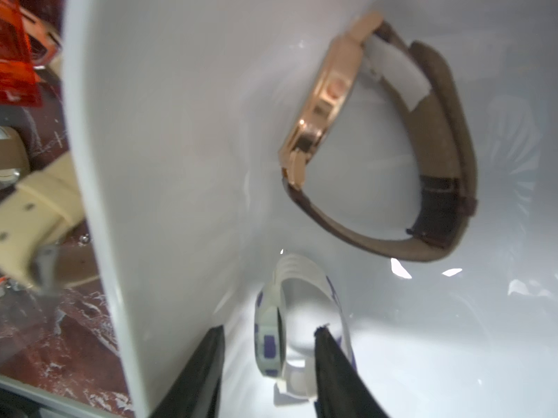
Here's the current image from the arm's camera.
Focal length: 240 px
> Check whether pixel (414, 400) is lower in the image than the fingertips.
yes
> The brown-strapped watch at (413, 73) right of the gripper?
yes
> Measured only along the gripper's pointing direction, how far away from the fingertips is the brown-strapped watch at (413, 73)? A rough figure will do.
about 0.01 metres
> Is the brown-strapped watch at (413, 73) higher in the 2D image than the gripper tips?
yes
